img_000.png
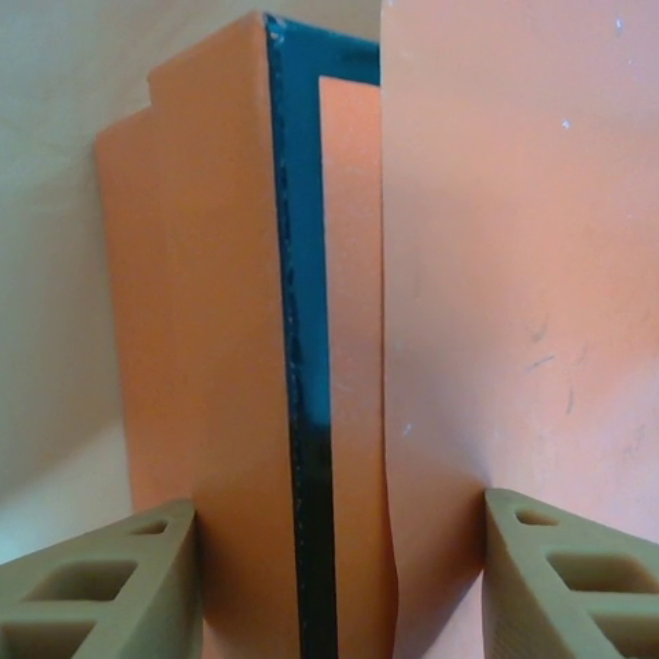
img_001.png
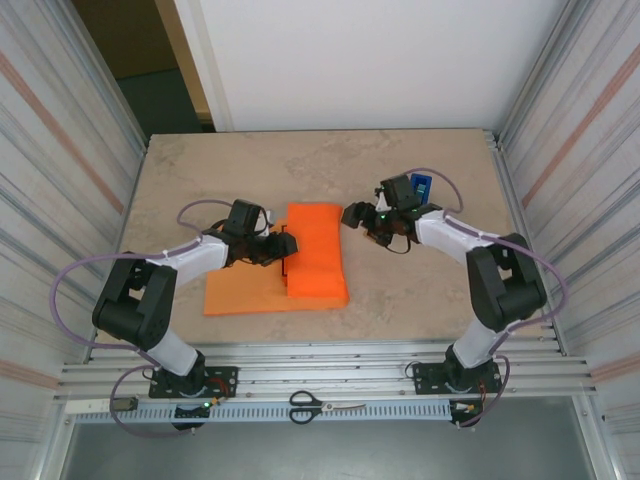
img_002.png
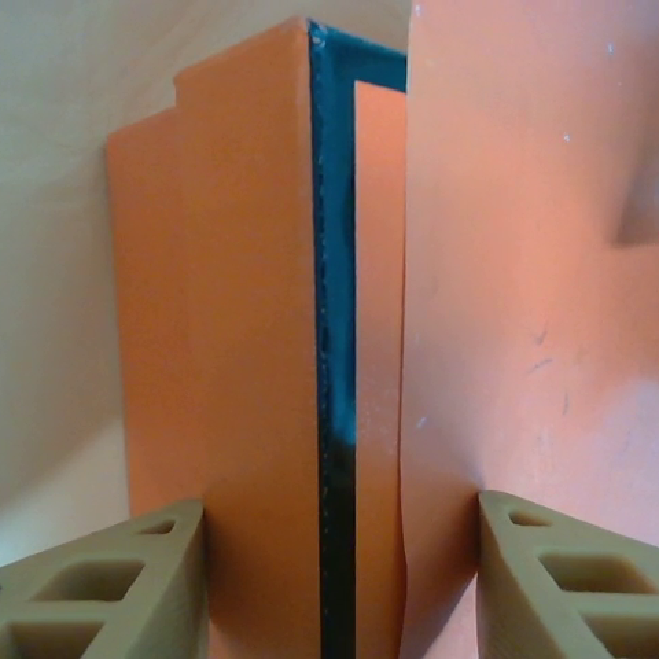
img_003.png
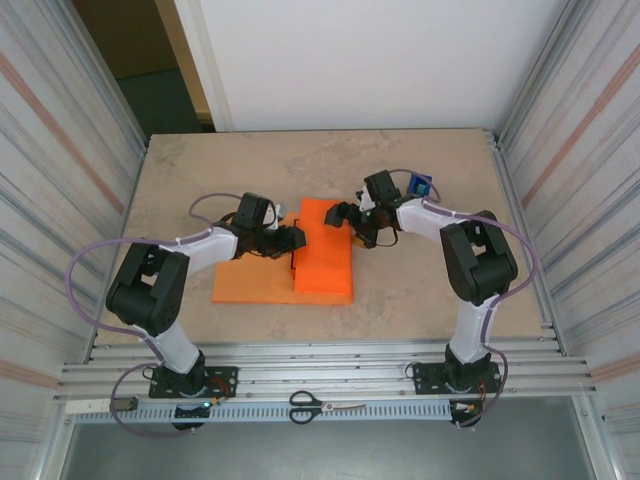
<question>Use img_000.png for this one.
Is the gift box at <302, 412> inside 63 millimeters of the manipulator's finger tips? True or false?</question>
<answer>True</answer>
